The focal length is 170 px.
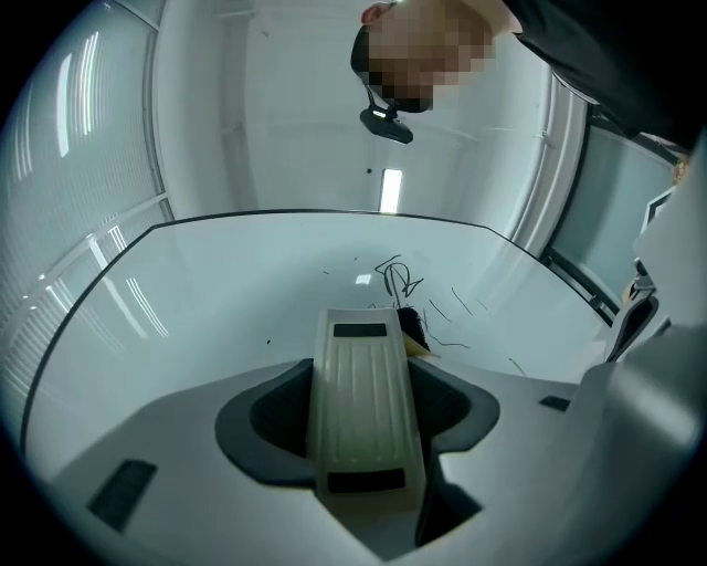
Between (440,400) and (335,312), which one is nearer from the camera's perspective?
(440,400)

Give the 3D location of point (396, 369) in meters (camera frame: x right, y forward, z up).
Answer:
(0.022, 0.084, -0.049)

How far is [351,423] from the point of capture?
68mm

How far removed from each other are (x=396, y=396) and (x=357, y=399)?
0.020 metres

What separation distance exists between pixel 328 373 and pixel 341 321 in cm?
3.1

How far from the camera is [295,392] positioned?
0.224ft

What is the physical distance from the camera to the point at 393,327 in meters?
0.097

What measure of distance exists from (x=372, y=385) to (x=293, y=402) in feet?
0.137

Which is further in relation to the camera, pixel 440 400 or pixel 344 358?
pixel 344 358

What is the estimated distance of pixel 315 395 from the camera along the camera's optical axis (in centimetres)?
7.7

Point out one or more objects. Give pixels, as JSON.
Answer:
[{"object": "scribble", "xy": [398, 278]}, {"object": "eraser", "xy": [412, 327]}]

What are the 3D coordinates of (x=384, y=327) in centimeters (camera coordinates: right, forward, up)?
(1.7, 9.6, -2.8)

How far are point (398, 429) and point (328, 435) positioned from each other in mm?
34

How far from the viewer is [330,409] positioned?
73 millimetres

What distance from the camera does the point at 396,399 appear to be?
0.246ft

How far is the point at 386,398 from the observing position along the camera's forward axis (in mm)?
76

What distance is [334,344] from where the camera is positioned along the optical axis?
92 millimetres
